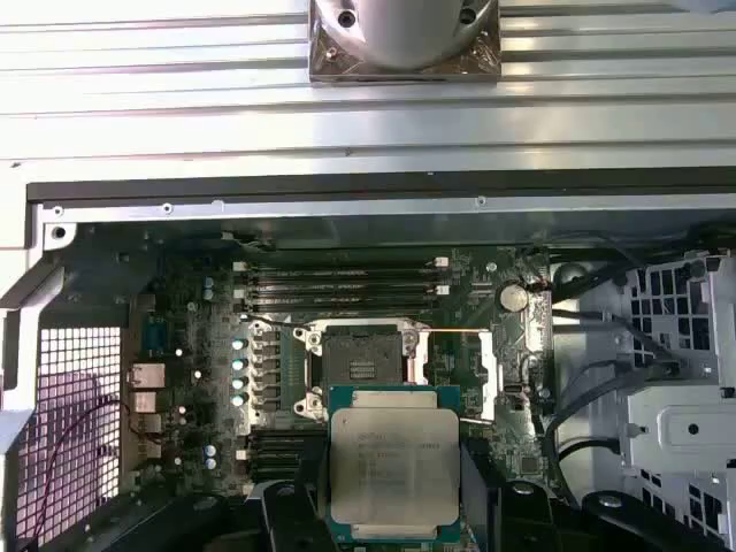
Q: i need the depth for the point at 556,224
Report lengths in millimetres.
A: approx. 276 millimetres
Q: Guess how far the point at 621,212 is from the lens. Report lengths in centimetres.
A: approx. 19.9 centimetres
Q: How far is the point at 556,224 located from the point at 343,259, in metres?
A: approx. 0.151 metres
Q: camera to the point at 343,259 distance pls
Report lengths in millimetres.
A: approx. 346 millimetres
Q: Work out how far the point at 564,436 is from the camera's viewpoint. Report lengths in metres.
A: approx. 0.346 metres
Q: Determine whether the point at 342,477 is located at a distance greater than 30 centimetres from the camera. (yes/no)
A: no
